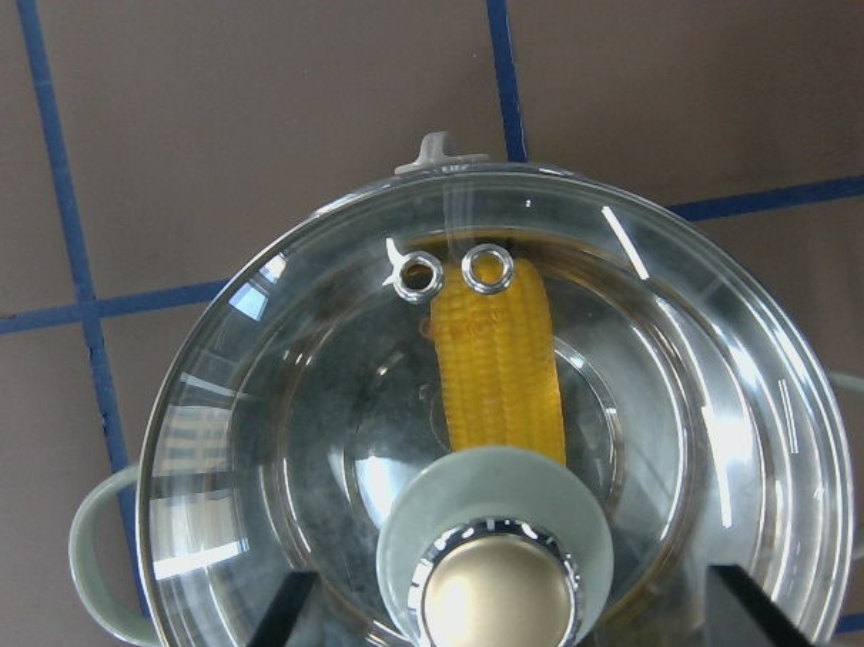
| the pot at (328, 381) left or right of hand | Left. |
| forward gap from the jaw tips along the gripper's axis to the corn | 0.10 metres. |
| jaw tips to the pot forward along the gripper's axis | 0.12 metres. |
